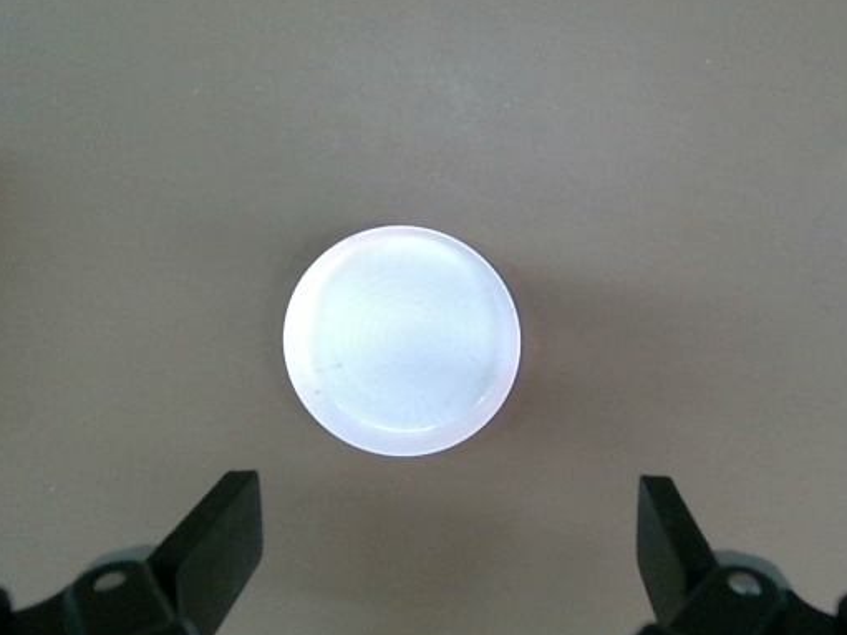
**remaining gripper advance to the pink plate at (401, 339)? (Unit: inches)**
13.7 inches

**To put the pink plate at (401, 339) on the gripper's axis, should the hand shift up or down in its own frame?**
Down

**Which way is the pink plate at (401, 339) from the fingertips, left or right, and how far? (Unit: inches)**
Left by 2.5 inches

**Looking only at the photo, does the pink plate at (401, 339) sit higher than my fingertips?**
Yes

